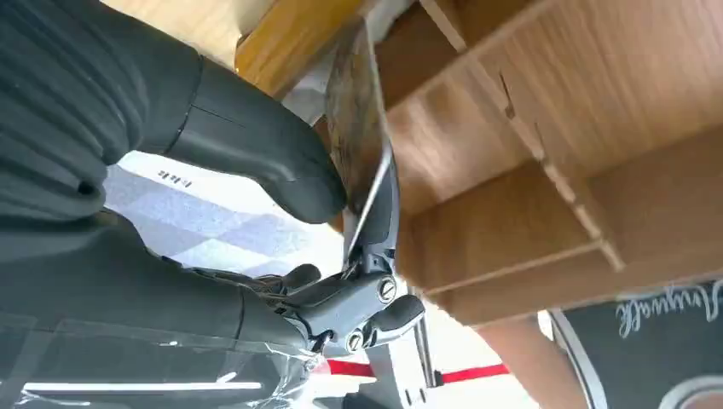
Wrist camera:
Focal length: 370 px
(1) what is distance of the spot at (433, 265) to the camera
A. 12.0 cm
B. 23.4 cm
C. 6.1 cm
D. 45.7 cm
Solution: B
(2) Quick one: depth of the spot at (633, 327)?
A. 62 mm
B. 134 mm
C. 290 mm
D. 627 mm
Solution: D
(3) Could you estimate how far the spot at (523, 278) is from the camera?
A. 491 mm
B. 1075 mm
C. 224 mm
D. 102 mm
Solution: C
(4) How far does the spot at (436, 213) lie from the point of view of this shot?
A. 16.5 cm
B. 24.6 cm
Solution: B
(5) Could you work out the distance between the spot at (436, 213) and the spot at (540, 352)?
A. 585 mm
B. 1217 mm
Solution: A
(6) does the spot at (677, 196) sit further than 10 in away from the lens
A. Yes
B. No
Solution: B
